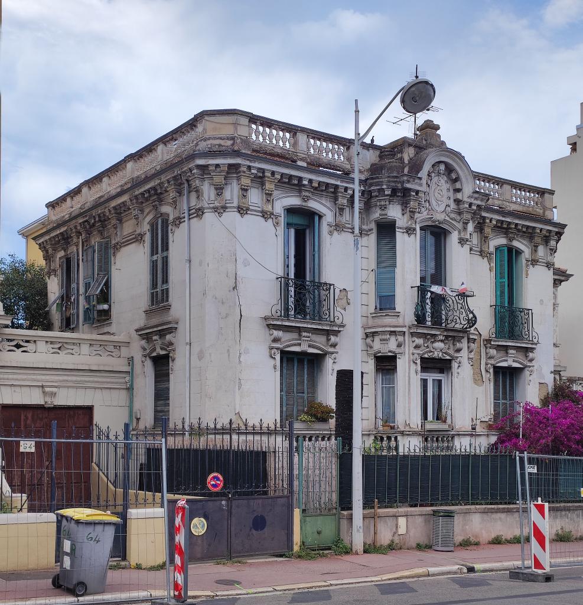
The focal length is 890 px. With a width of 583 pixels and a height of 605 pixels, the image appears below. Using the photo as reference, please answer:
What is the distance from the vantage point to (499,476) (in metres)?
20.4

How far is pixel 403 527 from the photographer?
18156 millimetres

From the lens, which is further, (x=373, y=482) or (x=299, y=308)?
(x=299, y=308)

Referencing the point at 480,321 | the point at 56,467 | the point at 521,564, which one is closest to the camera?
the point at 521,564

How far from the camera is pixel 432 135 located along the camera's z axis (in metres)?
25.5

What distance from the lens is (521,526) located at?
1603cm

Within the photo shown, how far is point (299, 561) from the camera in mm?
16359

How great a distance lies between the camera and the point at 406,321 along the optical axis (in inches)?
935

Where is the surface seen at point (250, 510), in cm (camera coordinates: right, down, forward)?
(-75, 382, 1627)

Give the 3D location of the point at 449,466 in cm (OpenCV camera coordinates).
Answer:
(350, 363, 1962)

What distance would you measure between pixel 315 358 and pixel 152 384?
442 centimetres

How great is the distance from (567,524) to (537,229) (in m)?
10.2

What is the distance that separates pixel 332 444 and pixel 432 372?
289 inches

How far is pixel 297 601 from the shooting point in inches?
513

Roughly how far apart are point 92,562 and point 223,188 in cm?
1136

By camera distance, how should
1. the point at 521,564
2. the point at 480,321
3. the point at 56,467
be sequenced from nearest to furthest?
the point at 521,564, the point at 56,467, the point at 480,321

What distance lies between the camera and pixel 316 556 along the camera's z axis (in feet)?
55.0

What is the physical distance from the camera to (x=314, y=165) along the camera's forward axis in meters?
23.3

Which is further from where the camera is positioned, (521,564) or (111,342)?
(111,342)

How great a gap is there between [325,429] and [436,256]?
6.29 meters

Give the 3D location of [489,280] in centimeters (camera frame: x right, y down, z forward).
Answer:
(594, -65, 2661)

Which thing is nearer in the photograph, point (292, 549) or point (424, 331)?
point (292, 549)

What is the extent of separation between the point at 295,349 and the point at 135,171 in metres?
7.04
